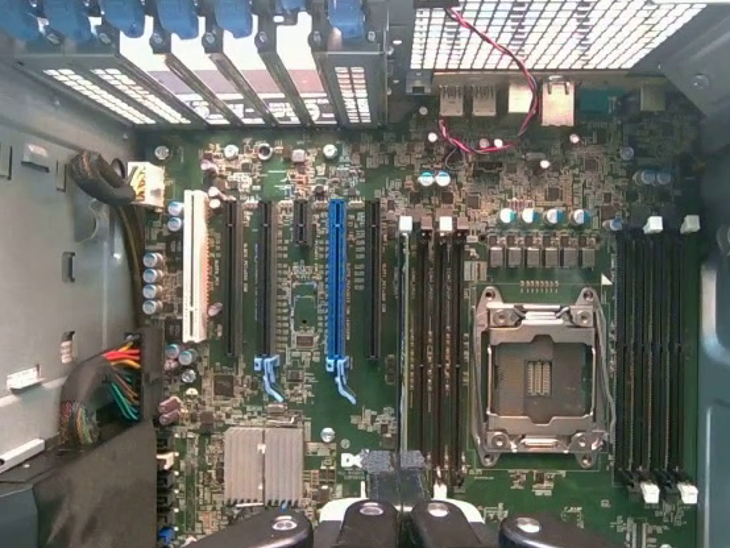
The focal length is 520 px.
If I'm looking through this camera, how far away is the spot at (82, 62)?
20.7 cm.
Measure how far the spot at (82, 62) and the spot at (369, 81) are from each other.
11.8 cm.
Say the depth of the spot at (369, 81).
22.5 cm.
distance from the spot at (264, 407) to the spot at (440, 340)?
11.2 cm.
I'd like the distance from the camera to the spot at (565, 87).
27.0 cm.
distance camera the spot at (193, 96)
25.3 cm.
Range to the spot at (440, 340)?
30.3 cm.
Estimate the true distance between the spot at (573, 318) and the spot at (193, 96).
23.7 cm.
